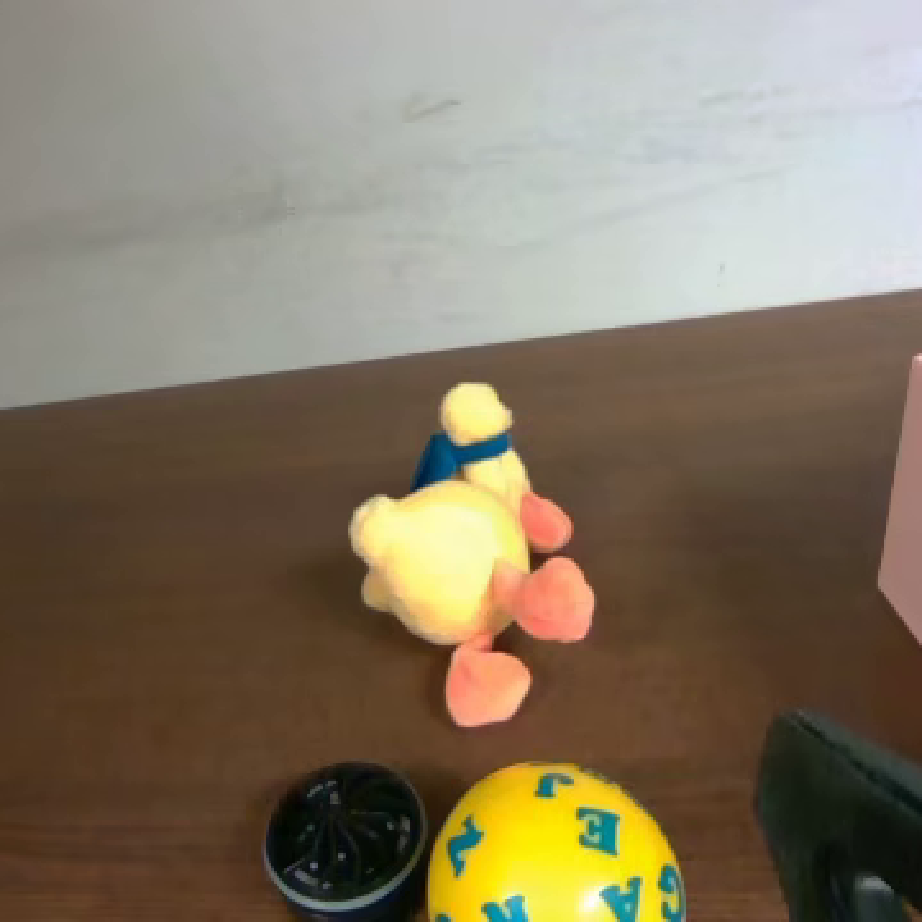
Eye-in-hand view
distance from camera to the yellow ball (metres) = 0.208
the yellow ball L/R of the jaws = right
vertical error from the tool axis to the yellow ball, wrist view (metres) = 0.107 down
